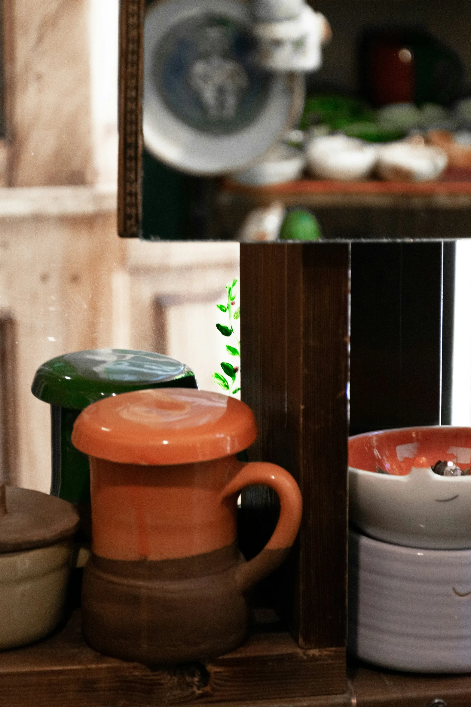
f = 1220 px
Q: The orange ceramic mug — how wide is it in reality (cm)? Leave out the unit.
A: 10.5
